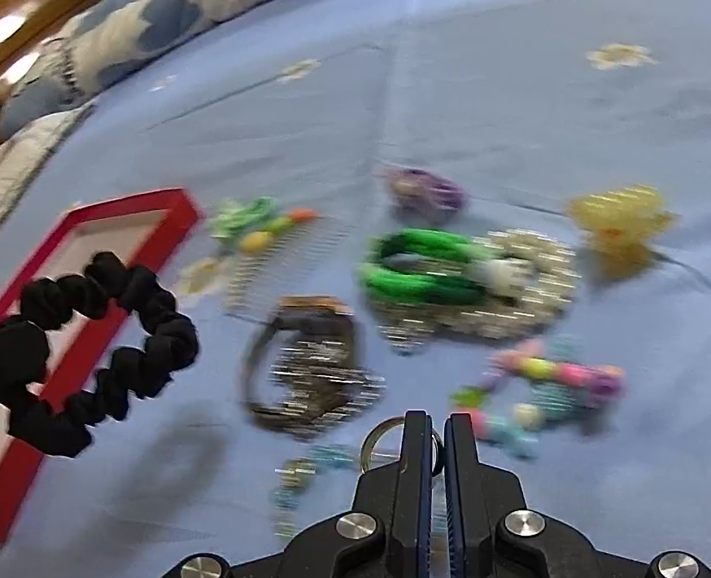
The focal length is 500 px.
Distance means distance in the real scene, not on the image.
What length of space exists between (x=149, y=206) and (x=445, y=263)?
11.74 inches

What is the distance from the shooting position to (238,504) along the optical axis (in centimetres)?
19.5

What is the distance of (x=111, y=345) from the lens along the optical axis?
0.31 m

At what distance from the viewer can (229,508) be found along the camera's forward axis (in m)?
0.20

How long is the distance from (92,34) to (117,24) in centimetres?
7.9

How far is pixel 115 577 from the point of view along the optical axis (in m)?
0.19

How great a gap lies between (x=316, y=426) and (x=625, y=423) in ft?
0.41

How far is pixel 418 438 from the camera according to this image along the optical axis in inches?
4.24

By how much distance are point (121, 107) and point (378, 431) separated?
795 millimetres

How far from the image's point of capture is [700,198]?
8.05 inches

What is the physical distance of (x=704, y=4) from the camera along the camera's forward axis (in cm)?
33.2

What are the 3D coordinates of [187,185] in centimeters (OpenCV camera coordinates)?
(-15.6, -9.4, 43.8)

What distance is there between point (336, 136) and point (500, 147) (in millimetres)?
138

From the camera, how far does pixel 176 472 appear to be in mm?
220

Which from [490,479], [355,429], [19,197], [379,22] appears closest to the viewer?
[490,479]

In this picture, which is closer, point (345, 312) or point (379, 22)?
point (345, 312)

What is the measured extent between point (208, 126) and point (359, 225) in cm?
30.7

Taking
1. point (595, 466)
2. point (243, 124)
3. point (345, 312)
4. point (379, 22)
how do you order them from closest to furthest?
point (595, 466)
point (345, 312)
point (243, 124)
point (379, 22)

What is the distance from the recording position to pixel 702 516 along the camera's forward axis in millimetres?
116

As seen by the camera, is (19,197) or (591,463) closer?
(591,463)

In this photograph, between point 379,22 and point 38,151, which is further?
point 38,151

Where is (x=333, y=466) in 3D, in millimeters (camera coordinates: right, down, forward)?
(-10, 70, 191)

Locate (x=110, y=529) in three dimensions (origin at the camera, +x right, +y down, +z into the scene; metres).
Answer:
(-0.128, 0.118, 0.210)
